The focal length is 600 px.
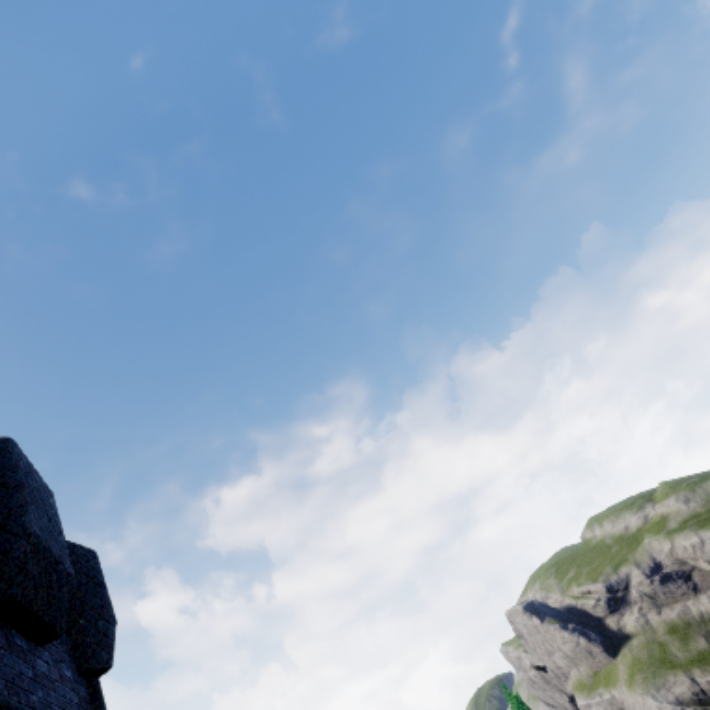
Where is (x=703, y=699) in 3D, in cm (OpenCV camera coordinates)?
(3555, 3601, 6329)

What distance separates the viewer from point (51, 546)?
18.9ft

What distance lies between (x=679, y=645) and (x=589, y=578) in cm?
1355

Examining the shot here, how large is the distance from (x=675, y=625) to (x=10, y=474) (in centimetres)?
8294

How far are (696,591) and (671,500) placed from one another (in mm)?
12105

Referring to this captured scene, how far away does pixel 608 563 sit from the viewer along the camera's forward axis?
265 ft

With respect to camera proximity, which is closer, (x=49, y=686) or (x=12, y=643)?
(x=12, y=643)

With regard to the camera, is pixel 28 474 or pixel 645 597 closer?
pixel 28 474

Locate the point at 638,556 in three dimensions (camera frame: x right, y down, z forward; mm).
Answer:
(34845, 25673, 77157)

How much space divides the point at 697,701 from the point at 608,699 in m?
11.7

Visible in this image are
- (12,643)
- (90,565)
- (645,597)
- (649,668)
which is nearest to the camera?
(12,643)

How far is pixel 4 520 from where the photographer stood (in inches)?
210

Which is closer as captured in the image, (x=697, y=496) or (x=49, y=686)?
(x=49, y=686)

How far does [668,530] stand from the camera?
250 ft

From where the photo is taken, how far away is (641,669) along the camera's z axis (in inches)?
2731

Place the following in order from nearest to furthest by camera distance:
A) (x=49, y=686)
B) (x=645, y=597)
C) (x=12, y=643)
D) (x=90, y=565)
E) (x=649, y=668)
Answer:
(x=12, y=643), (x=49, y=686), (x=90, y=565), (x=649, y=668), (x=645, y=597)

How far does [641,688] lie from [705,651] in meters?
7.81

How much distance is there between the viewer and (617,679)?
7149 centimetres

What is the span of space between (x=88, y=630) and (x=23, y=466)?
2.90 metres

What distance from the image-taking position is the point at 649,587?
245ft

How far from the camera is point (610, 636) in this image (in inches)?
3018

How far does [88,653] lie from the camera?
714cm

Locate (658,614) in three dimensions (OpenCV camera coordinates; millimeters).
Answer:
(35668, 31341, 73250)
